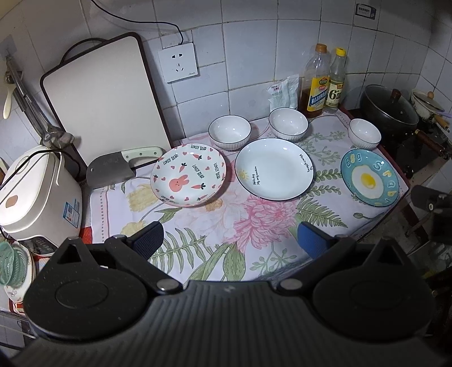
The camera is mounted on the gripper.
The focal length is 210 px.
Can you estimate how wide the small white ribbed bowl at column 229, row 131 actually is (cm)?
I'd put it at 11.9 centimetres.
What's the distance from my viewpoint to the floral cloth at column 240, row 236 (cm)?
Estimated at 45.6 centimetres.
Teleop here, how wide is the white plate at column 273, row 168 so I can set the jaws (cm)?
20.4 centimetres or so.
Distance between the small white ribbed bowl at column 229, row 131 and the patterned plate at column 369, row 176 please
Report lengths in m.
It comes to 0.443 metres.
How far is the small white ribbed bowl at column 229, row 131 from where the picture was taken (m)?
The small white ribbed bowl at column 229, row 131 sits about 0.627 metres away.
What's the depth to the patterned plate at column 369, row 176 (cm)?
I'd say 51.6 centimetres.
